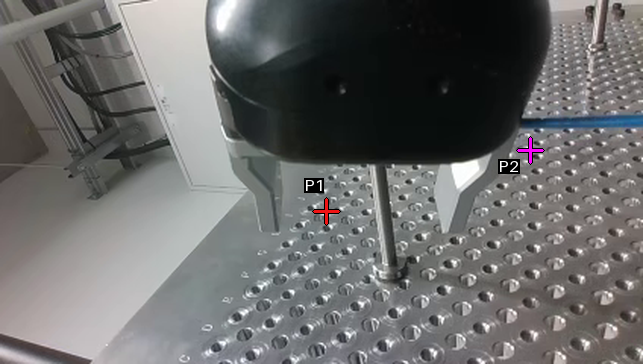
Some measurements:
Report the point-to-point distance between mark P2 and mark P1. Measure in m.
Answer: 0.15
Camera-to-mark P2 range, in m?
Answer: 0.33
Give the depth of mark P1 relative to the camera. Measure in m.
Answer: 0.31
